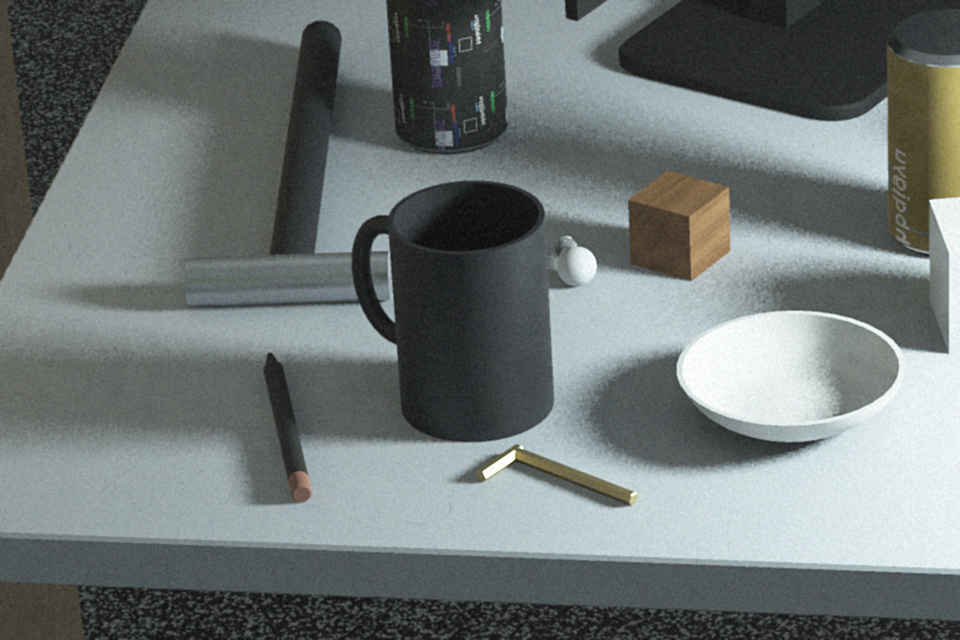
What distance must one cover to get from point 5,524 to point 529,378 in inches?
10.77

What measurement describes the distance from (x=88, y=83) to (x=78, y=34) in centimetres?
13.1

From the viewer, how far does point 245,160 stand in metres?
2.35

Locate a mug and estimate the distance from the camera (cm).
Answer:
(465, 308), 202.2 cm

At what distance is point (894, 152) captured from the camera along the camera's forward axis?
218.9 centimetres

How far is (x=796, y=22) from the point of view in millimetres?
2449

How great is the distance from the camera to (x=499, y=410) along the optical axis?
205.3 centimetres

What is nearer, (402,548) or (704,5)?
(402,548)

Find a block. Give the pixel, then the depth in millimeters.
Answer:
(679,225), 2183 millimeters

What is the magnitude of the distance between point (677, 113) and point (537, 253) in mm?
364

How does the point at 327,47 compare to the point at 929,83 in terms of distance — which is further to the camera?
the point at 327,47

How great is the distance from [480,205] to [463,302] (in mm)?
77

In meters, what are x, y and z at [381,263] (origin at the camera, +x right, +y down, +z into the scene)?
(-0.053, -0.030, 2.180)

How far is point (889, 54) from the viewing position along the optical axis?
85.35 inches

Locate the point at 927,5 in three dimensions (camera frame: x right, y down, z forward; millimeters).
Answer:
(272, -191, 2460)

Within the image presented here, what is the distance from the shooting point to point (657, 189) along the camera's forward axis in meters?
2.21

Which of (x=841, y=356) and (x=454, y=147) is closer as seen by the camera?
(x=841, y=356)

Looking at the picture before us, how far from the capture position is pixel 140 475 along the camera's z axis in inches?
80.67

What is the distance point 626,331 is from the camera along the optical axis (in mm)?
2151
